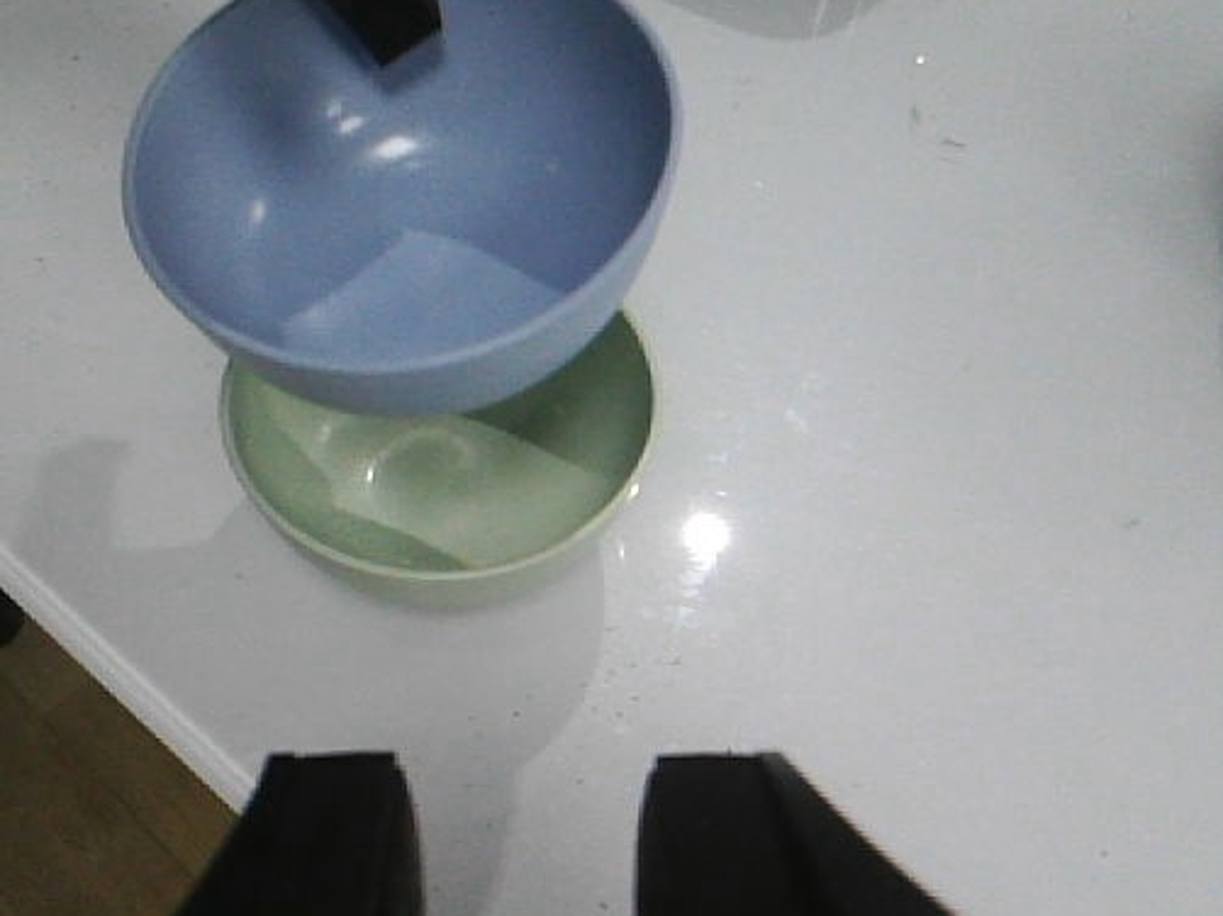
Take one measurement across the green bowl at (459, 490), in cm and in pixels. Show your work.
Real span: about 11.9 cm
Edges: (247, 485), (648, 432)
Span in the image = sqrt((648 - 247)^2 + (485 - 432)^2) = 404 px
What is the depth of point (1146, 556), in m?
0.405
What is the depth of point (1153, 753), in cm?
36.8
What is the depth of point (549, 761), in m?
0.363
